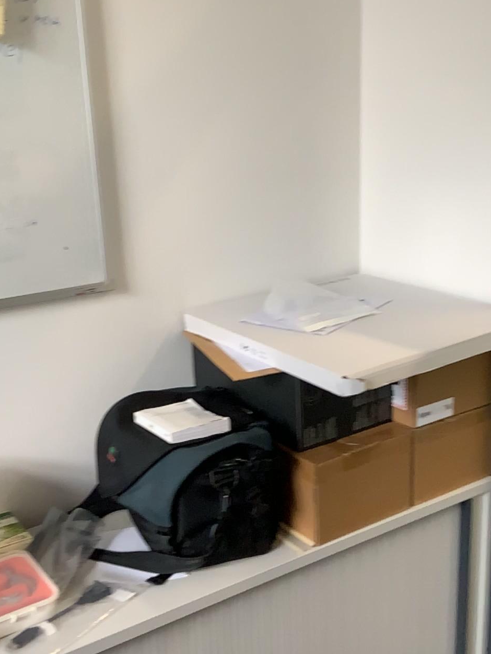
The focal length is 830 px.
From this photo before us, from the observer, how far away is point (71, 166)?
5.23 feet

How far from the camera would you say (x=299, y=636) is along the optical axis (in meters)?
1.62

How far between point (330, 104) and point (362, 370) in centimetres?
78

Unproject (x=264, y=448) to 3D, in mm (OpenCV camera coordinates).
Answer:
(34, 221, 1505)

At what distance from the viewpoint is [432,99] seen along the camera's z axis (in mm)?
1798

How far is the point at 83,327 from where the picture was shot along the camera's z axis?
170 cm

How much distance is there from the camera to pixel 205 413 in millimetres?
1559

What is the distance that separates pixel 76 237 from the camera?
1626 mm

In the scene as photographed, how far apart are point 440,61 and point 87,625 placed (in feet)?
4.28

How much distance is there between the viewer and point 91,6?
1564 millimetres

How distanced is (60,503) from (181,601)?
0.41m

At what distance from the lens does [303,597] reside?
1.61m

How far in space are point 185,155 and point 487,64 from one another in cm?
63

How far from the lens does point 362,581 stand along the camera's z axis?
1.69 m

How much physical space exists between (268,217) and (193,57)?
391 millimetres

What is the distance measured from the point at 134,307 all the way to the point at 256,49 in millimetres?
614

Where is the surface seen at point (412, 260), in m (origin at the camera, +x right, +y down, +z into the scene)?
(0.39, -0.15, 1.93)

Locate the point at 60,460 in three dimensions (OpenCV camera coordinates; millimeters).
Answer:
(-385, 278, 1728)
